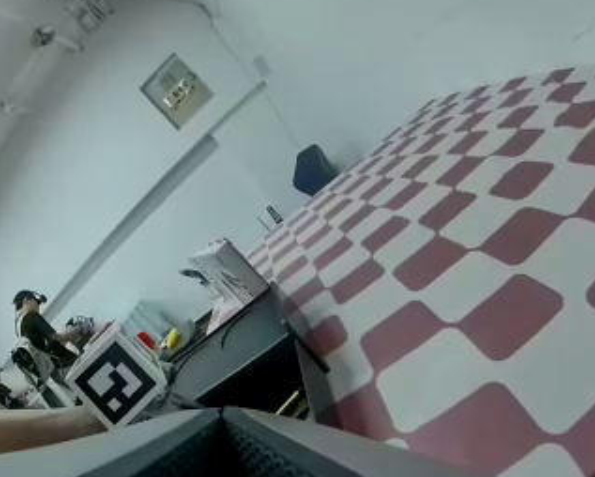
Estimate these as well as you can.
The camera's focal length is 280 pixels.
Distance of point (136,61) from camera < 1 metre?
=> No.
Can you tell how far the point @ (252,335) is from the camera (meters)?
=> 0.35
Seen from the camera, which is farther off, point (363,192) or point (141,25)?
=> point (141,25)
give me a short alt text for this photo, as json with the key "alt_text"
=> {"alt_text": "tilted view of a room with a red and white checkered surface, a dark desk and a cube with a black and white marker"}
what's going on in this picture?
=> it's a tilted view of a pale-walled room with a big red and white checkered surface, a dark desk with stuff on it, a cube with a black and white marker, and a person in a dark cap off to the left.
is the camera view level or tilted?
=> tilted to one side
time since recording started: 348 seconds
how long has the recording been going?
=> it's been going for 348 seconds.
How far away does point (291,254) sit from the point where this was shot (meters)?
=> 0.71
